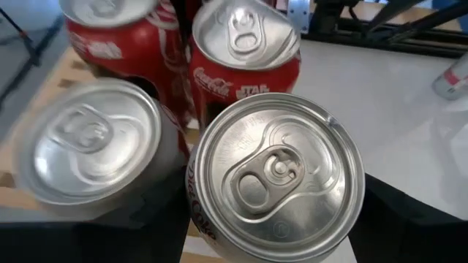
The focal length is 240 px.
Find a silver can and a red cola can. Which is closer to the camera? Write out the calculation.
Silver can: at (275, 175), depth ≈ 7.9 cm
Red cola can: at (126, 39), depth ≈ 12.5 cm
Compare the depths: 7.9 < 12.5
Answer: silver can
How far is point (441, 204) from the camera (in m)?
0.37
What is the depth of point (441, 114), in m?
0.46
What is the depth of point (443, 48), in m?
0.52
